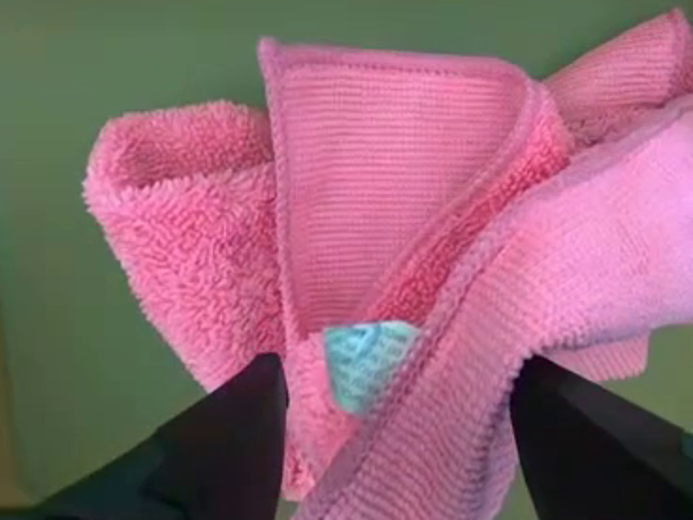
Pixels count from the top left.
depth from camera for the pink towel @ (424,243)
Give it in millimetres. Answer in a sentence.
I'd estimate 163 millimeters.

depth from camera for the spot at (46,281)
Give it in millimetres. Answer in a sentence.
I'd estimate 190 millimeters.

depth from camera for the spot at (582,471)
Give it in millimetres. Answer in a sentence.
I'd estimate 81 millimeters.

